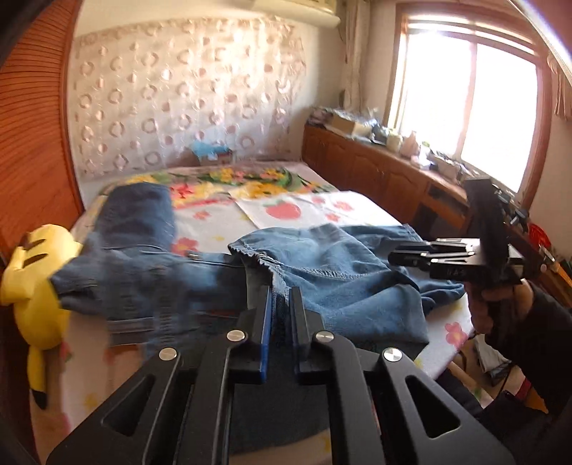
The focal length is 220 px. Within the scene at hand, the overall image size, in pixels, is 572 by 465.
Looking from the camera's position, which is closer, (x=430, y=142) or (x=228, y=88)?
(x=430, y=142)

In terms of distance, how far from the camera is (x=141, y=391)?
0.145 ft

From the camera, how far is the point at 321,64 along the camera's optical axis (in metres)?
1.775

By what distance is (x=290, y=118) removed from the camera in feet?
6.720

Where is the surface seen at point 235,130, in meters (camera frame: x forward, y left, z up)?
(1.909, 0.437, 1.062)

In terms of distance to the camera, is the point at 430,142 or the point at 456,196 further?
the point at 430,142

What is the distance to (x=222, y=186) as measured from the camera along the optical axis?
119.3 cm

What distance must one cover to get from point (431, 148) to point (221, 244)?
5.845 ft

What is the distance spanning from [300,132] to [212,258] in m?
2.325

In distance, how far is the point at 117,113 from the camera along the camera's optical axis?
4.185ft

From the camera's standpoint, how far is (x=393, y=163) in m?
1.349

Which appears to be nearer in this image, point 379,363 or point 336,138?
point 379,363

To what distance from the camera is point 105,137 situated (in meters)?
1.333

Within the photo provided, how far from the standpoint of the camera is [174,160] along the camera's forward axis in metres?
1.798

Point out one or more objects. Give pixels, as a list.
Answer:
- yellow plush toy [32, 283]

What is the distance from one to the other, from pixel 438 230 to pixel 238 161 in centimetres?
189.3

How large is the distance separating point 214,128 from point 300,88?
0.968 metres

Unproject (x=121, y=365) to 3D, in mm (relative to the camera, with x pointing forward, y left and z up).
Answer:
(166, 177, -139)
